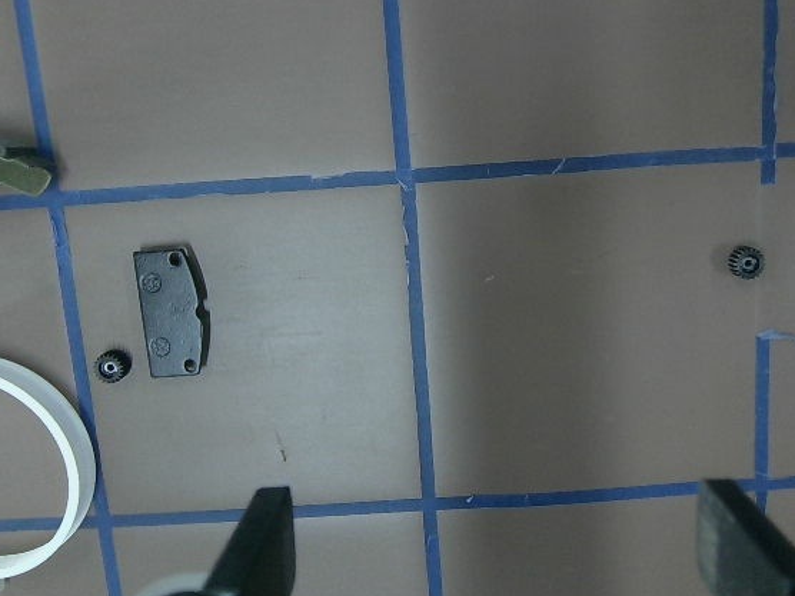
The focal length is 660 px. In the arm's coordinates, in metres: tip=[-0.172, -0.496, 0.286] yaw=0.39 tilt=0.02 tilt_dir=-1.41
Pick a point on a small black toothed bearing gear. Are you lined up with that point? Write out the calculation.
Small black toothed bearing gear: pixel (747, 260)
Going straight down, the gripper lands at: (461, 286)
Error right in the picture ~ 0.193 m
Error up in the picture ~ 0.014 m
Picture right, in the arm's axes = (cos(yaw), sin(yaw)) = (cos(0.39), sin(0.39)) = (0.925, 0.380)
Picture up, in the arm's axes = (-sin(yaw), cos(yaw)) = (-0.380, 0.925)
Move = error right * picture right + error up * picture up = 0.193 * (0.925, 0.380) + 0.014 * (-0.380, 0.925) = (0.173, 0.086) m
Goal = tip + move = (-0.172, -0.496) + (0.173, 0.086) = (0.001, -0.410) m
Distance to move = sqrt(0.173**2 + 0.086**2) = 0.193 m
Lined up (within 0.02 m)? 0.193 >= 0.02, so no
